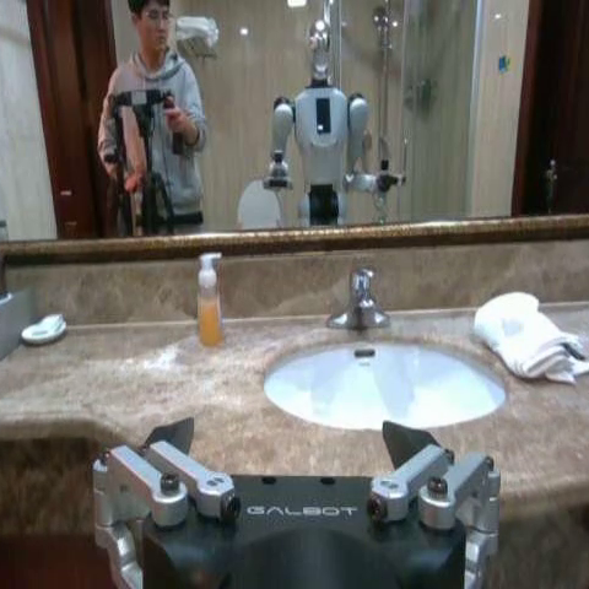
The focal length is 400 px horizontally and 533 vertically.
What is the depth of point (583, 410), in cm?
51.4
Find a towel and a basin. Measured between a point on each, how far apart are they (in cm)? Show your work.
Towel: at (527, 335), depth ≈ 61.3 cm
Basin: at (383, 384), depth ≈ 62.1 cm
Gap across the image ≈ 22.8 cm
Depth gap = 62.1 - 61.3 = 0.8 cm
Distance = √(gap across the image² + depth gap²) = √(22.8² + 0.8²) = 22.8 cm
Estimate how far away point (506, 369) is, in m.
0.617
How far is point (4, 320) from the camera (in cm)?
75.2
